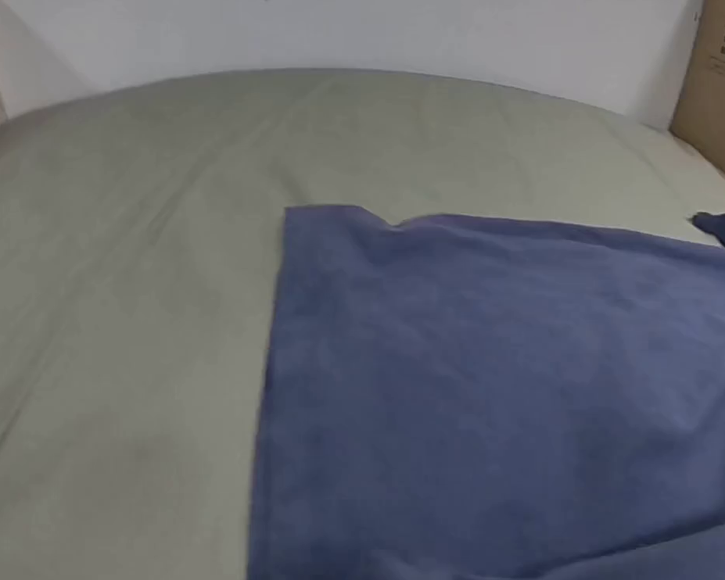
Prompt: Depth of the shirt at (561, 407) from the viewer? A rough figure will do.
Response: 7 inches.

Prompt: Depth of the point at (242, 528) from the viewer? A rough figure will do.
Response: 5 inches.

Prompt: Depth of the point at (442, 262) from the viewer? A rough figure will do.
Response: 10 inches.

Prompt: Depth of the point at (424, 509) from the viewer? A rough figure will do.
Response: 5 inches.

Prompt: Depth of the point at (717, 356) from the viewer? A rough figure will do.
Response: 9 inches.

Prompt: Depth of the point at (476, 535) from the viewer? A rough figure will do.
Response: 5 inches.

